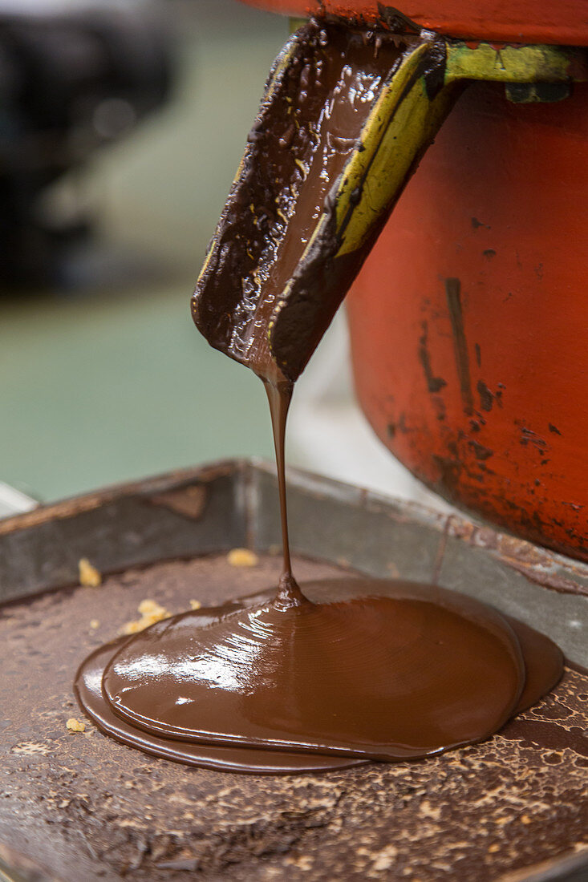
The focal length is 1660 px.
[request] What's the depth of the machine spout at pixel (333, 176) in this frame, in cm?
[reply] 73.9 cm
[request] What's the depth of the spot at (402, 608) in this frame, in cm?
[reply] 82.2 cm
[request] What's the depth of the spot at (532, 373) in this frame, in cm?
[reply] 78.4 cm
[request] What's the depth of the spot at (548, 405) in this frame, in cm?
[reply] 78.2 cm
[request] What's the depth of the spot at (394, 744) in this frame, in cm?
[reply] 72.9 cm
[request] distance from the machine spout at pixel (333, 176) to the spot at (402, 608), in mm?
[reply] 220 mm
